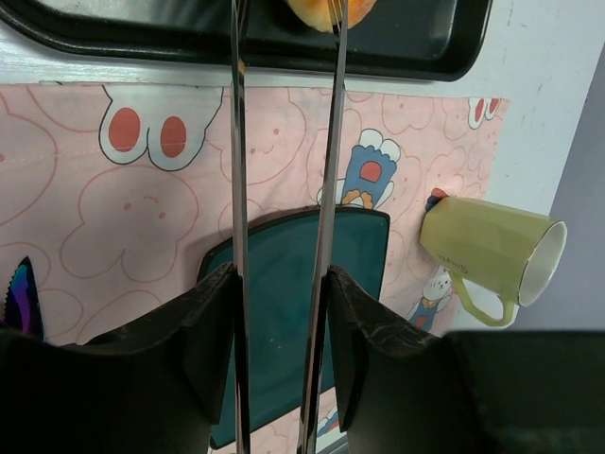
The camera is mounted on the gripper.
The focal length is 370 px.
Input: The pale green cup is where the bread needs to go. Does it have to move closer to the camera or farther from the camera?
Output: Farther.
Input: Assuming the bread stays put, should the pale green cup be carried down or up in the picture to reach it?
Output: Up.
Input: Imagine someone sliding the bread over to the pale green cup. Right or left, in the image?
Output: Right.
